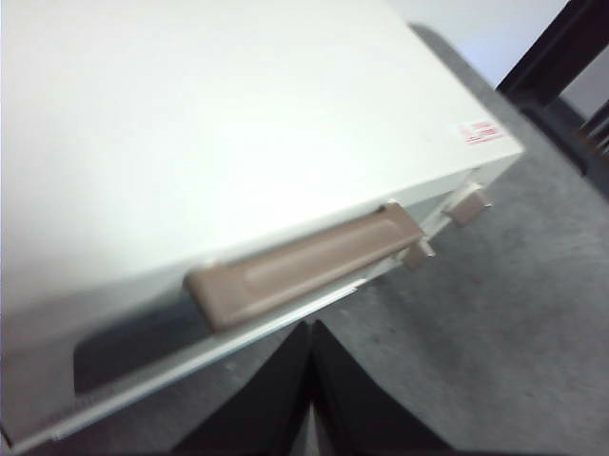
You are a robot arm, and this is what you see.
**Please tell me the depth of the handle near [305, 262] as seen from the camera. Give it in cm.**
Approx. 20.3 centimeters

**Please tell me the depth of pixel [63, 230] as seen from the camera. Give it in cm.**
Approx. 15.3 centimeters

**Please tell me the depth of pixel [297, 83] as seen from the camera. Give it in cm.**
Approx. 26.6 centimeters

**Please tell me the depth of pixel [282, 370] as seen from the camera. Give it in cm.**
Approx. 9.1 centimeters

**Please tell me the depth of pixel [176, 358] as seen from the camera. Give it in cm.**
Approx. 28.9 centimeters

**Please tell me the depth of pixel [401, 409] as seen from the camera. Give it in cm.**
Approx. 7.4 centimeters

